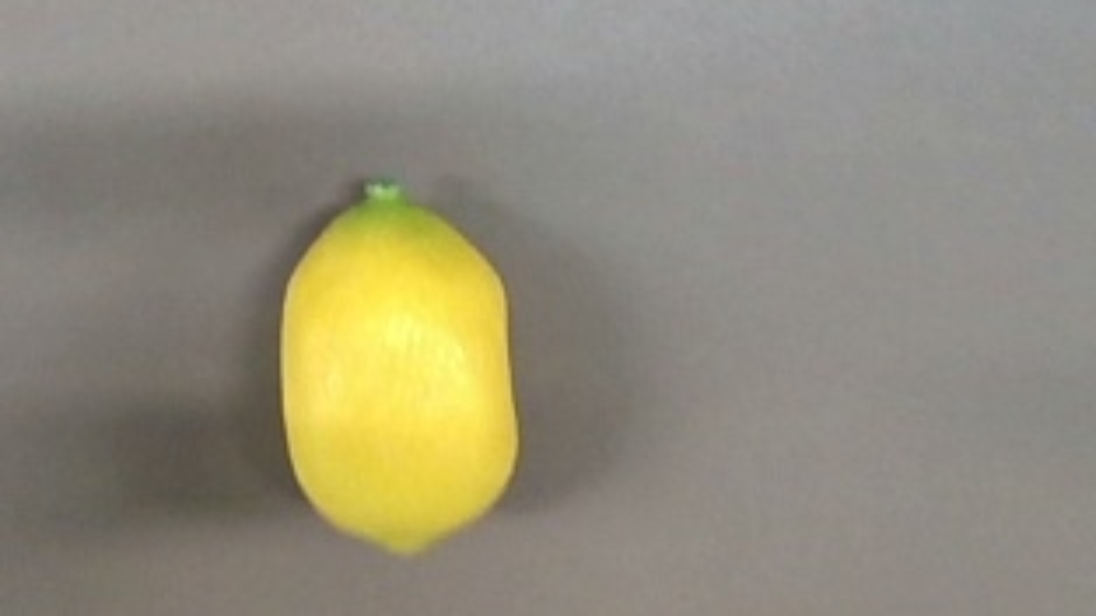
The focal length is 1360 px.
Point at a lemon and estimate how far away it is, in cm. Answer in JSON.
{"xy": [397, 376], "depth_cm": 30.5}
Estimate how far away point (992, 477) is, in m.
0.373
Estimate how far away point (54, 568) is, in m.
0.385
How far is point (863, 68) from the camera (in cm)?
35.8
